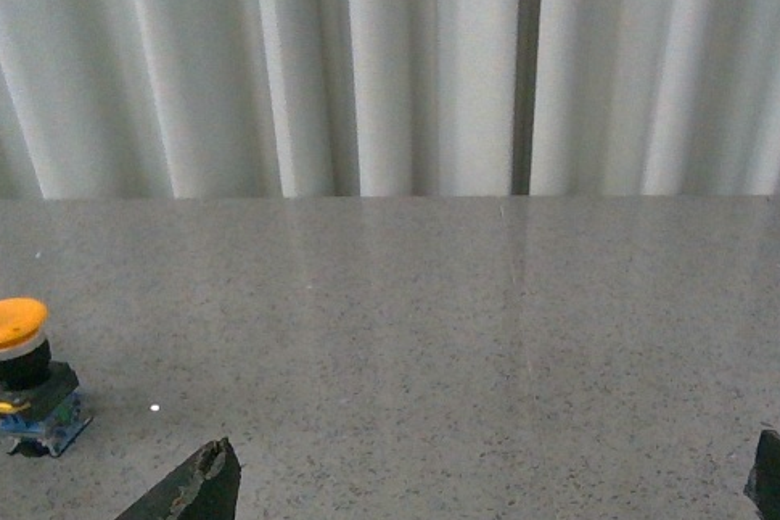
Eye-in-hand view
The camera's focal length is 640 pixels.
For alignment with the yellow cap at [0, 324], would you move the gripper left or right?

left

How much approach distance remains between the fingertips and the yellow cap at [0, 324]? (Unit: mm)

approx. 182 millimetres

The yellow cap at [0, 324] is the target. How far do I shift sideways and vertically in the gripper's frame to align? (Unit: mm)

211 millimetres to the left / 87 millimetres down

